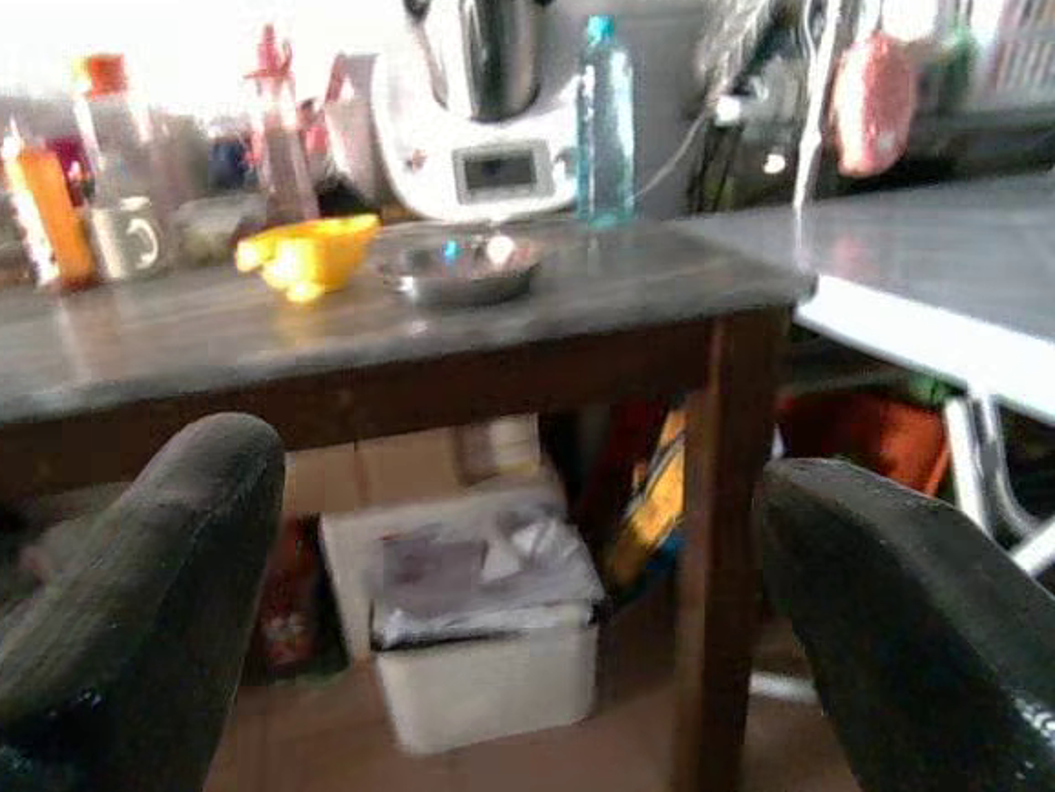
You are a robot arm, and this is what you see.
From the image, the width of the mug seen at (x=125, y=230) is estimated at 76 millimetres.
